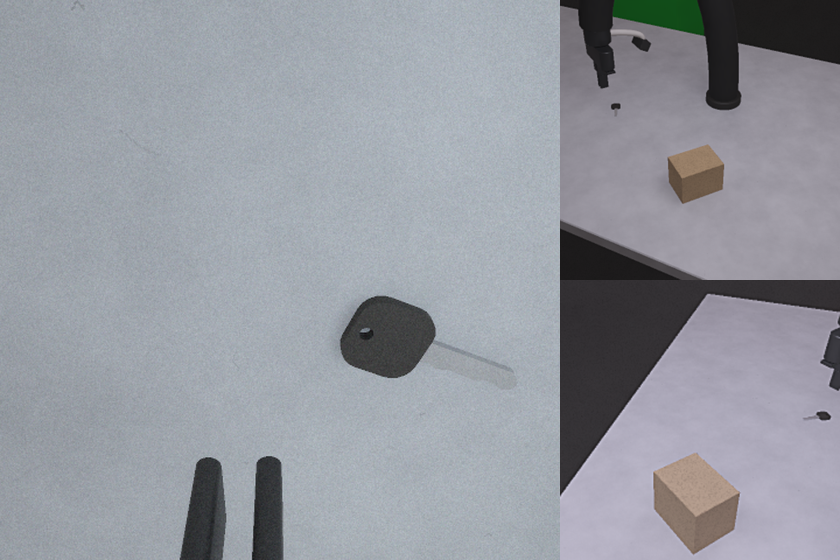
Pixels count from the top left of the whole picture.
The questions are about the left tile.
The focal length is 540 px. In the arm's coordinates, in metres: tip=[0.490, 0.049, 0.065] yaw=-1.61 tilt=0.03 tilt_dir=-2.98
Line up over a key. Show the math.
Key: pixel (410, 344)
Going straight down, the gripper lands at: (248, 368)
Gap right in the picture ≈ 0.045 m
Gap up in the picture ≈ 0.010 m
Picture right, in the arm's axes = (cos(yaw), sin(yaw)) = (cos(-1.61), sin(-1.61)) = (-0.039, -0.999)
Picture up, in the arm's axes = (-sin(yaw), cos(yaw)) = (0.999, -0.039)
Move = gap right × picture right + gap up × picture up = 0.045 × (-0.039, -0.999) + 0.010 × (0.999, -0.039) = (0.008, -0.045) m
New position = tip + move = (0.490, 0.049) + (0.008, -0.045) = (0.498, 0.004) m
Length of the move = √(0.008² + (-0.045)²) = 0.046 m
Already lined up (within 0.02 m)? 0.046 ≥ 0.02, so no
